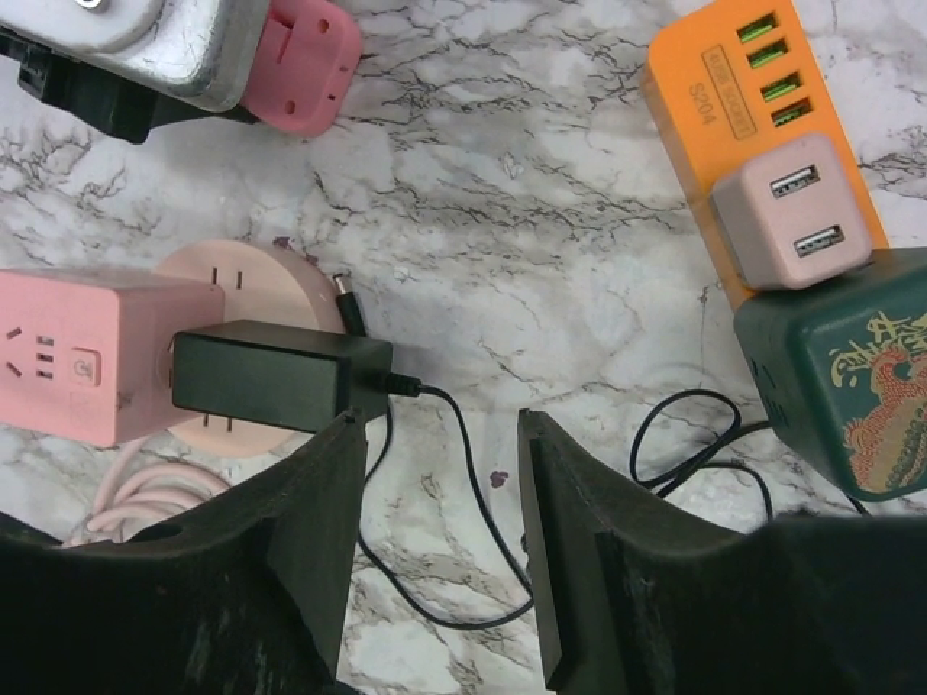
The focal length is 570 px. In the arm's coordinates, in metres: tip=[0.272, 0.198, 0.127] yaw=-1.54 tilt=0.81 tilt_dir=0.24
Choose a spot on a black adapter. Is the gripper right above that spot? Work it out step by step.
Black adapter: at (287, 377)
Spot straight below the gripper: (510, 374)
Offset right in the image ≈ -0.069 m
Offset up in the image ≈ 0.007 m
Image right, in the arm's axes = (cos(yaw), sin(yaw)) = (cos(-1.54), sin(-1.54)) = (0.031, -1.000)
Image up, in the arm's axes = (-sin(yaw), cos(yaw)) = (1.000, 0.031)
Move = offset right × image right + offset up × image up = -0.069 × (0.031, -1.000) + 0.007 × (1.000, 0.031) = (0.005, 0.069) m
Target = tip + move = (0.272, 0.198) + (0.005, 0.069) = (0.277, 0.267) m
Distance to move = √(0.005² + 0.069²) = 0.069 m
Lined up (within 0.02 m)? 0.069 ≥ 0.02, so no
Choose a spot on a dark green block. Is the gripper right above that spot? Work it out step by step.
Dark green block: at (835, 351)
Spot straight below the gripper: (510, 374)
Offset right in the image ≈ 0.100 m
Offset up in the image ≈ 0.019 m
Image right, in the arm's axes = (cos(yaw), sin(yaw)) = (cos(-1.54), sin(-1.54)) = (0.031, -1.000)
Image up, in the arm's axes = (-sin(yaw), cos(yaw)) = (1.000, 0.031)
Move = offset right × image right + offset up × image up = 0.100 × (0.031, -1.000) + 0.019 × (1.000, 0.031) = (0.022, -0.099) m
Target = tip + move = (0.272, 0.198) + (0.022, -0.099) = (0.294, 0.099) m
Distance to move = √(0.022² + (-0.099)²) = 0.101 m
Lined up (within 0.02 m)? 0.101 ≥ 0.02, so no
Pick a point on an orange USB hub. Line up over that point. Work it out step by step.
Orange USB hub: at (735, 87)
Spot straight below the gripper: (510, 374)
Offset right in the image ≈ 0.086 m
Offset up in the image ≈ 0.106 m
Image right, in the arm's axes = (cos(yaw), sin(yaw)) = (cos(-1.54), sin(-1.54)) = (0.031, -1.000)
Image up, in the arm's axes = (-sin(yaw), cos(yaw)) = (1.000, 0.031)
Move = offset right × image right + offset up × image up = 0.086 × (0.031, -1.000) + 0.106 × (1.000, 0.031) = (0.109, -0.083) m
Target = tip + move = (0.272, 0.198) + (0.109, -0.083) = (0.381, 0.115) m
Distance to move = √(0.109² + (-0.083)²) = 0.137 m
Lined up before moving (within 0.02 m)? 0.137 ≥ 0.02, so no
